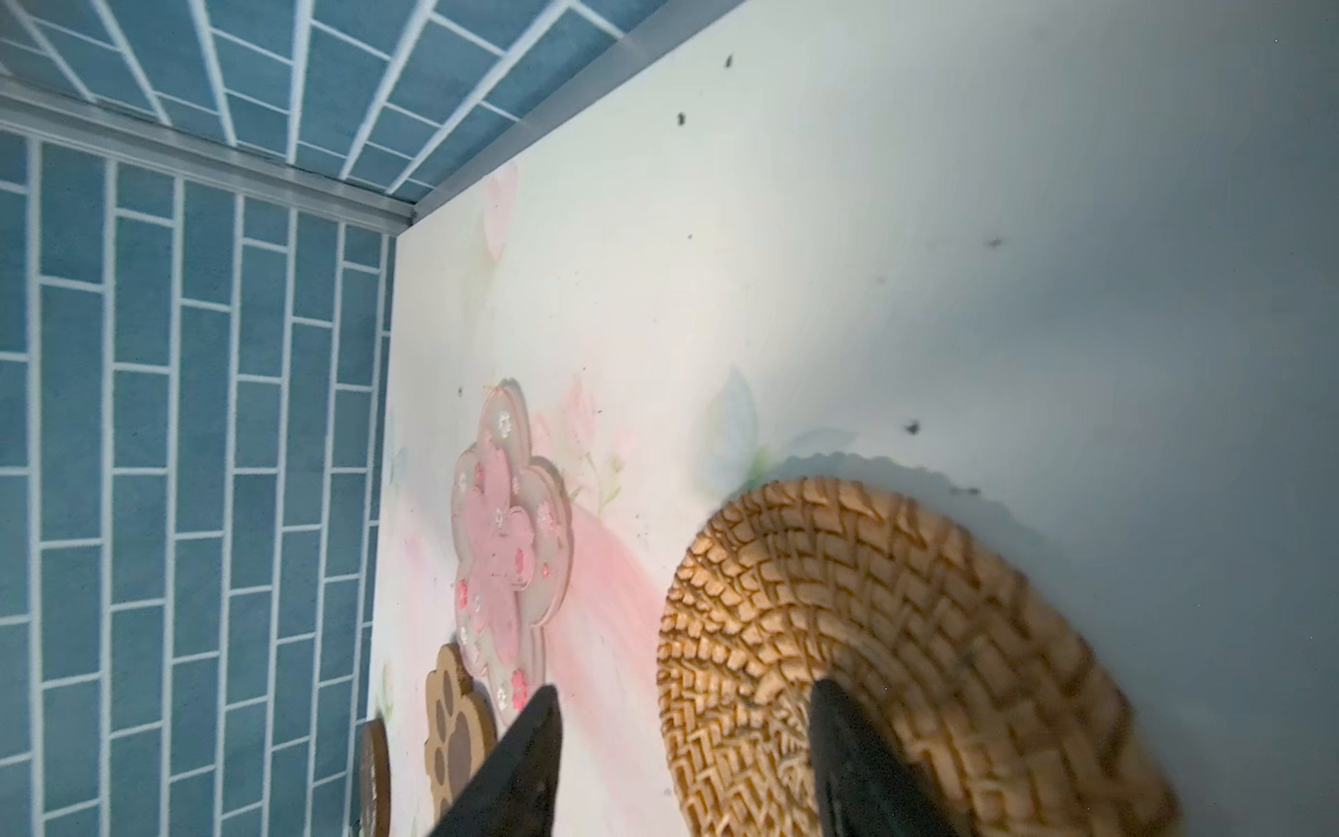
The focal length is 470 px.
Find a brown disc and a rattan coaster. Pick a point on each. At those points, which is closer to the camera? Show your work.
Brown disc: at (374, 777), depth ≈ 45.8 cm
Rattan coaster: at (825, 579), depth ≈ 10.0 cm
Comparison: 10.0 < 45.8
Closer to the camera: rattan coaster
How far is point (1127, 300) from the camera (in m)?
0.07
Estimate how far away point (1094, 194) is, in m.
0.07
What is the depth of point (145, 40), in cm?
28.2
